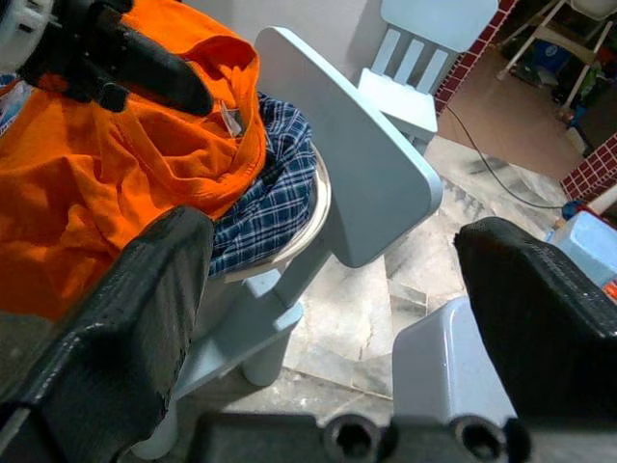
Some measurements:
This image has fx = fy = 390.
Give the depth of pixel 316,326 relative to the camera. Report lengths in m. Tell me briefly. In this image, the depth of pixel 316,326 is roughly 1.000 m.
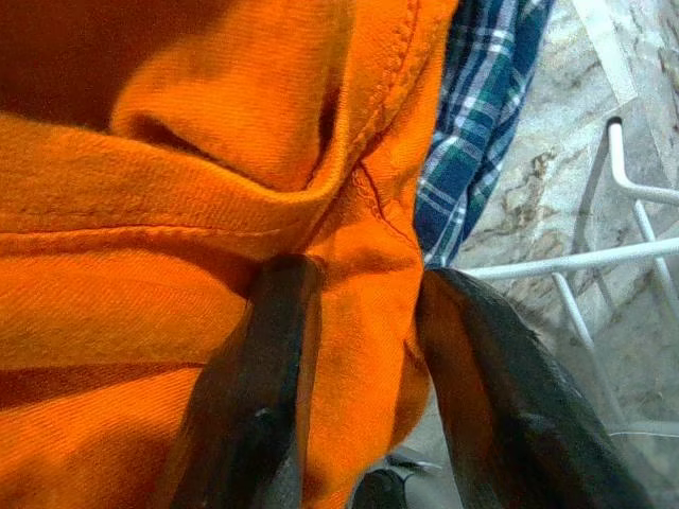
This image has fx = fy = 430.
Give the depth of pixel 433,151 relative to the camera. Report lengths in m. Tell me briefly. In this image, the depth of pixel 433,151 is roughly 0.109 m.
